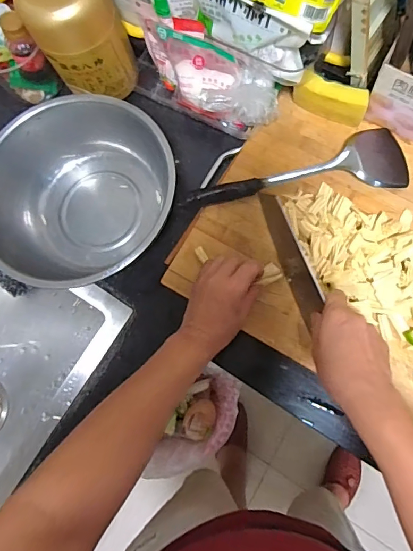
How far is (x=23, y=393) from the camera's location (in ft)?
2.566

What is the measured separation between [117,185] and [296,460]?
0.919 meters

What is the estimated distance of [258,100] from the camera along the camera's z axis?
523 millimetres

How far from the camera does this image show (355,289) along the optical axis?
512 mm

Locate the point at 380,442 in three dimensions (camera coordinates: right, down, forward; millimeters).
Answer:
(145, 134, 369)

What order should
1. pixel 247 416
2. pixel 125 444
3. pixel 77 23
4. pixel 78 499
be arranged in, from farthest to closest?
pixel 247 416 → pixel 77 23 → pixel 125 444 → pixel 78 499

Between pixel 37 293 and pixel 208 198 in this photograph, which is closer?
pixel 208 198

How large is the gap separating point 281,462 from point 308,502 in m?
0.429

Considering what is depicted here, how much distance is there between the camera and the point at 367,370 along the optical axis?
1.299 ft

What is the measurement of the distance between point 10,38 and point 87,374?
1.472ft

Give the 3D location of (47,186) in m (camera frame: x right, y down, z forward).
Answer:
(-0.225, -0.130, 0.611)

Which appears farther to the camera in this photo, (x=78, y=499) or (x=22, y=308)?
(x=22, y=308)

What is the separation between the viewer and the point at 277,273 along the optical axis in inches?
21.10

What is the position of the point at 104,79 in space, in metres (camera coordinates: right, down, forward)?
(-0.139, -0.272, 0.563)

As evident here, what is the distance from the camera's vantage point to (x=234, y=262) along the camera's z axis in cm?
50.8

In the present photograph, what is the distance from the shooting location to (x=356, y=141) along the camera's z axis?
551mm

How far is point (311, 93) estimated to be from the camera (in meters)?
0.526

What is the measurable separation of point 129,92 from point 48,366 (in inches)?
19.03

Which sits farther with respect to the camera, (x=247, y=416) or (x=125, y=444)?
(x=247, y=416)

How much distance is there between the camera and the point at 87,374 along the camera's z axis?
57.8cm

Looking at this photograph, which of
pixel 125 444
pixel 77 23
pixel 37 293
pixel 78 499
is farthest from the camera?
pixel 37 293

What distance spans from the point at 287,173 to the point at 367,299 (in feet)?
0.633

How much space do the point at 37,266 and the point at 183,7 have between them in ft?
1.288
